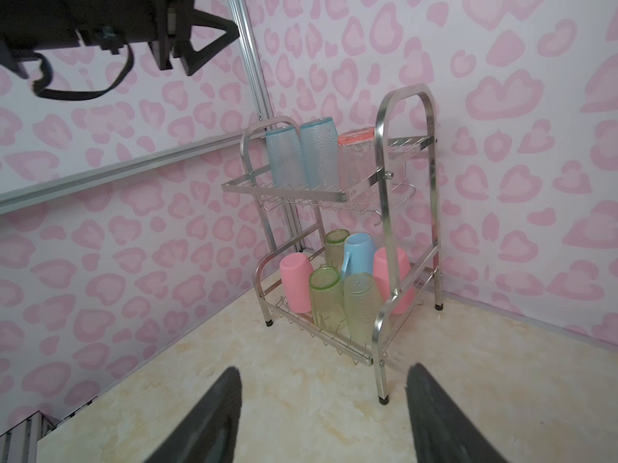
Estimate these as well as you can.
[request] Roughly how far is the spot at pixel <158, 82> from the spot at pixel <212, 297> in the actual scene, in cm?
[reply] approx. 54.2 cm
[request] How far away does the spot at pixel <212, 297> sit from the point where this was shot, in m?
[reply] approx. 0.792 m
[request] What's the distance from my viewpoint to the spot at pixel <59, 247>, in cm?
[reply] approx. 55.9 cm
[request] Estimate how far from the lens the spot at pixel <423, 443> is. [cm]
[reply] approx. 7.7 cm
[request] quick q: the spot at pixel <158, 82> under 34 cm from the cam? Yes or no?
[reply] no
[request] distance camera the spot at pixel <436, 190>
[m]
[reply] approx. 0.435 m
